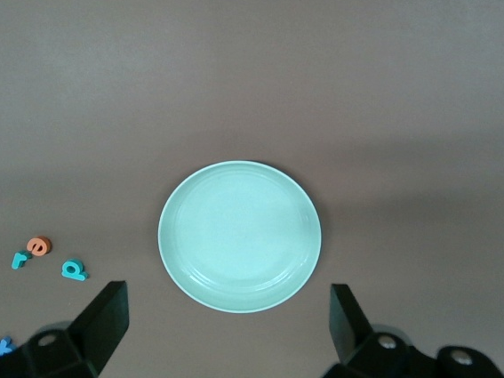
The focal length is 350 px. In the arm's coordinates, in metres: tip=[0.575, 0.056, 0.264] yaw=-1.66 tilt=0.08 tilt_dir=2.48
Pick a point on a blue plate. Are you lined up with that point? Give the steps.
Blue plate: pixel (239, 231)
Where the gripper would land: (252, 176)
Error right in the image ≈ -0.018 m
Error up in the image ≈ -0.072 m
Image right, in the arm's axes = (cos(yaw), sin(yaw)) = (cos(-1.66), sin(-1.66)) = (-0.089, -0.996)
Image up, in the arm's axes = (-sin(yaw), cos(yaw)) = (0.996, -0.089)
Move = error right × image right + error up × image up = -0.018 × (-0.089, -0.996) + (-0.072) × (0.996, -0.089) = (-0.070, 0.024) m
Goal = tip + move = (0.575, 0.056) + (-0.070, 0.024) = (0.505, 0.080) m
Distance to move = √((-0.070)² + 0.024²) = 0.074 m
Lined up (within 0.02 m)? 0.074 ≥ 0.02, so no
